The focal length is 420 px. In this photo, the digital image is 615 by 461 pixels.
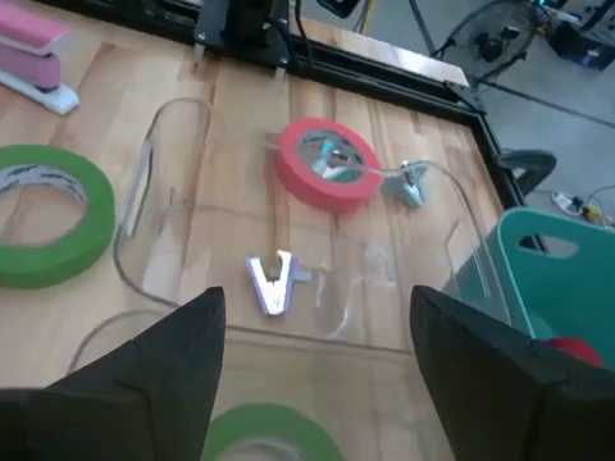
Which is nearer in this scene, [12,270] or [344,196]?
[12,270]

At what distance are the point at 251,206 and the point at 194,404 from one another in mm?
334

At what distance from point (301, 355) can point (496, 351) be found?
274 mm

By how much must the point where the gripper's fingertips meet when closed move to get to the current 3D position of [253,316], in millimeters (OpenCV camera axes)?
(-49, 51, 228)

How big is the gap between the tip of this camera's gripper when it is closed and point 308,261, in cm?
28.1

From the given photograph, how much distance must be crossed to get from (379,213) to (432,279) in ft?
0.29

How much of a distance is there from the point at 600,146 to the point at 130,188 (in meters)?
3.31

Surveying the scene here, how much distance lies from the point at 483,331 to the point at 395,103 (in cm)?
57.4

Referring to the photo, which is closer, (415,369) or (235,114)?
(415,369)

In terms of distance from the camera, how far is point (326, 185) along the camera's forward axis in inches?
16.70

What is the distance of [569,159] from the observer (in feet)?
8.57

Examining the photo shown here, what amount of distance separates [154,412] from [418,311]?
67 millimetres

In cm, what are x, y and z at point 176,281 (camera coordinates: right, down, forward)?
(-10.6, 4.1, 33.1)

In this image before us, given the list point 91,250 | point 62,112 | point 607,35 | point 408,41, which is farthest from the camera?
point 607,35

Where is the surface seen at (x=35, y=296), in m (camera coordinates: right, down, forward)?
(-0.194, 0.047, 0.284)

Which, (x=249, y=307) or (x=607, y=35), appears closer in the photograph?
(x=249, y=307)

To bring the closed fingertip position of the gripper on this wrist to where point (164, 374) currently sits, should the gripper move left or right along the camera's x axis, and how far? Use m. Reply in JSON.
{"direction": "left", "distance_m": 0.026}

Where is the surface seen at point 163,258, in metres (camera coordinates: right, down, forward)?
(-0.120, 0.023, 0.339)

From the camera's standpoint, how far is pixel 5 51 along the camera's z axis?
359 millimetres

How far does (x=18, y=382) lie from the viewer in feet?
0.82

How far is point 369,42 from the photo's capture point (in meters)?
0.70

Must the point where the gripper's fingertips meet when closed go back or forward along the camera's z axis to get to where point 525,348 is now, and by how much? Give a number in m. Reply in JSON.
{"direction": "back", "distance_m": 0.035}

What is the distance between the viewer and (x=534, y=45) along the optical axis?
11.859 feet

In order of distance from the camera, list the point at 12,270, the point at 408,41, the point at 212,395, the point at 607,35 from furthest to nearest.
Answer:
the point at 607,35 → the point at 408,41 → the point at 12,270 → the point at 212,395

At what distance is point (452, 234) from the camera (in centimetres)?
48.6

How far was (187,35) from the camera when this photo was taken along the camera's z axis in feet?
1.69

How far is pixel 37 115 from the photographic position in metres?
0.38
